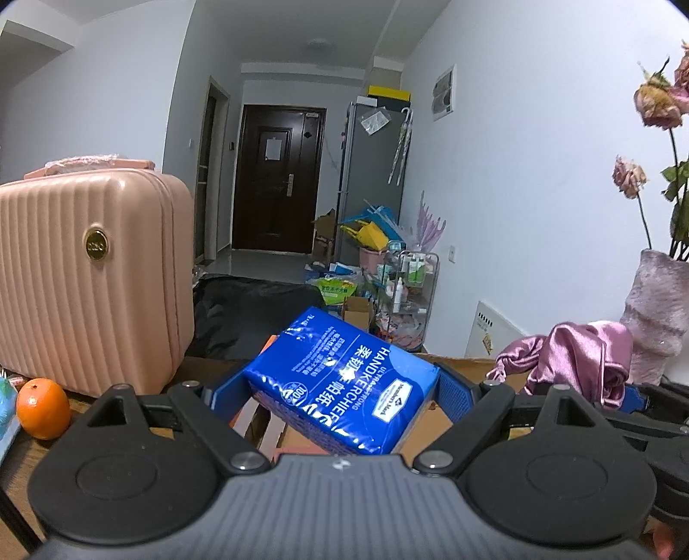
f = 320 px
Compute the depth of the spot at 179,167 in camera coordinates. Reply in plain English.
From the viewpoint of this photo, the spot at 179,167 is 7.9 feet away.
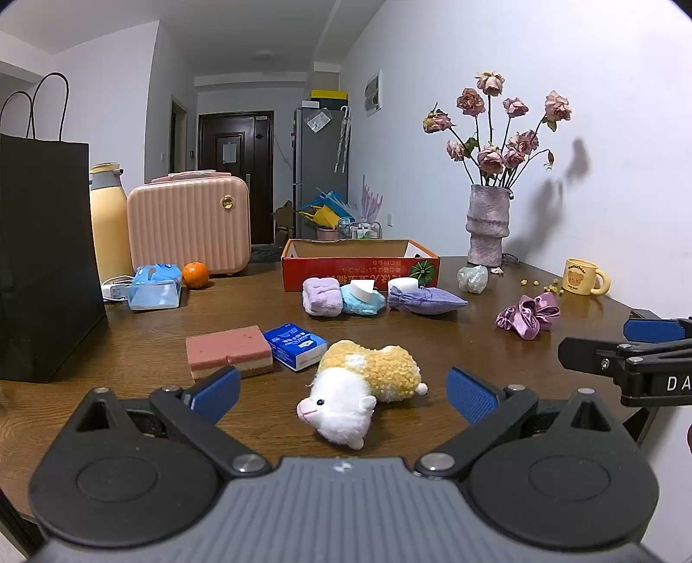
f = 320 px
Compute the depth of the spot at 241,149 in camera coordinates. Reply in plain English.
From the viewpoint of this photo, the spot at 241,149 is 14.6 feet away.
